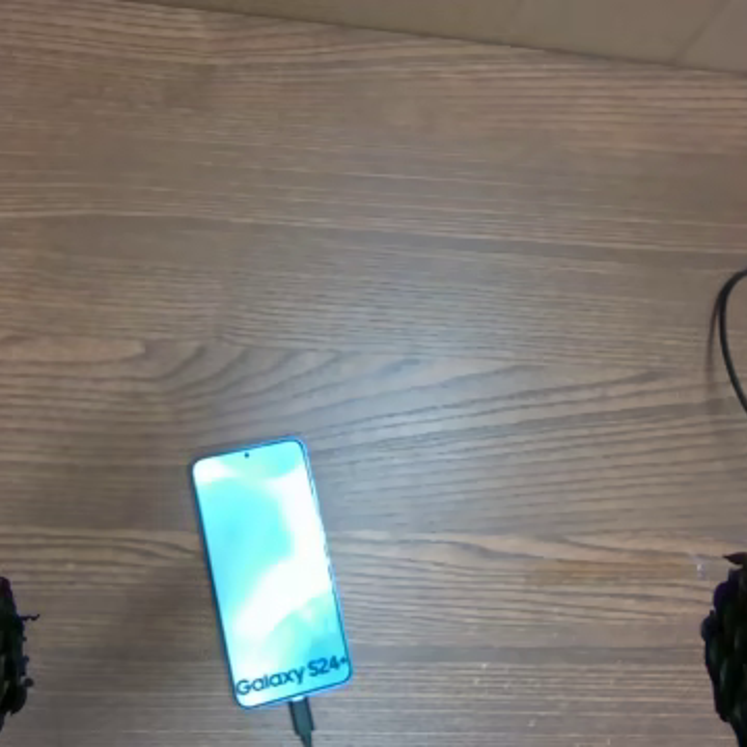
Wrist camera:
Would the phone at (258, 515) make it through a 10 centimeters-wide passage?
Yep.
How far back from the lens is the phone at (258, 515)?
432 millimeters.
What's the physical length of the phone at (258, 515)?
155 millimeters.
